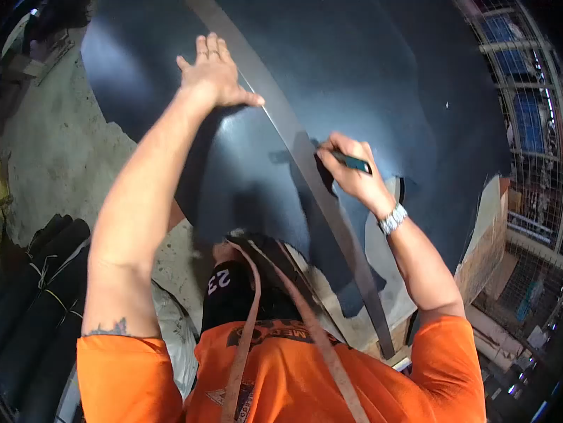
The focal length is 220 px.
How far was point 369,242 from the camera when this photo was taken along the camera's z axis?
0.485 meters

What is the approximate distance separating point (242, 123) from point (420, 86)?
0.467 m

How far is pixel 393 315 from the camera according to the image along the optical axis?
590 mm

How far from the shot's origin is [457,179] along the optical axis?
497 mm

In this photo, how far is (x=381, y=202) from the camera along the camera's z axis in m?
0.297

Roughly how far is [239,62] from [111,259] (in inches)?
14.34

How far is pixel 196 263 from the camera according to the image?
1.256 metres

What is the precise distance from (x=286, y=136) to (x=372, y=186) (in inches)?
6.74

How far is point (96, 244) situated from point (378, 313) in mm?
691

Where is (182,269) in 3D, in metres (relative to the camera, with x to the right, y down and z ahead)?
(-0.625, 0.366, 1.241)

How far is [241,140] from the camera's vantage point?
35.9 cm

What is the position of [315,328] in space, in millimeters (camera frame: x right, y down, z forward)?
(44, 144, 236)

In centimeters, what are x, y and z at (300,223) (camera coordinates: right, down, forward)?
(3.8, 2.4, 42.1)

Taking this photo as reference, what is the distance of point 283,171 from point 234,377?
32.7 centimetres

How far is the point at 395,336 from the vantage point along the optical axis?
0.690 meters

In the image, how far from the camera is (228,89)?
25.8 cm

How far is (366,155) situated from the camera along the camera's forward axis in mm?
302

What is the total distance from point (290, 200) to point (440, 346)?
0.353m
